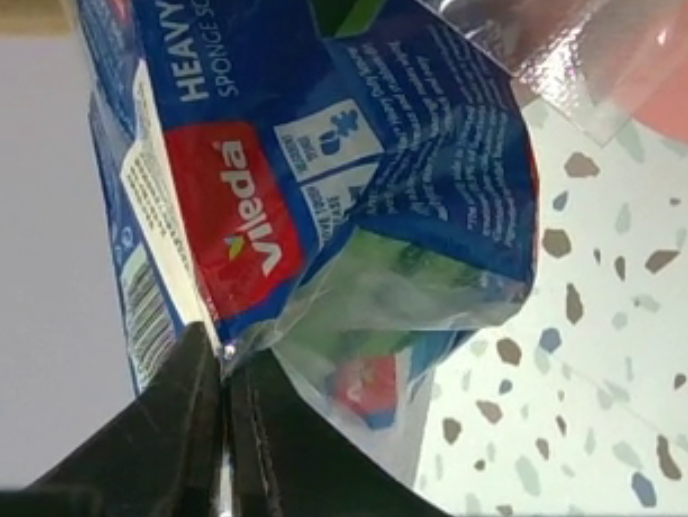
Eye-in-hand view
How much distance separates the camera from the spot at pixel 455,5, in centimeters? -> About 11.4 cm
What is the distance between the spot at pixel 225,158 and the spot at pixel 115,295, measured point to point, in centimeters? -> About 34.0 cm
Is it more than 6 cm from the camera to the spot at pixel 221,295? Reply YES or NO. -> YES
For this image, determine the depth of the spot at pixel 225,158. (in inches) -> About 4.9 in
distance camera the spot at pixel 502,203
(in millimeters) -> About 143 mm
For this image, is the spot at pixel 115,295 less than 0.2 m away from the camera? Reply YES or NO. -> NO
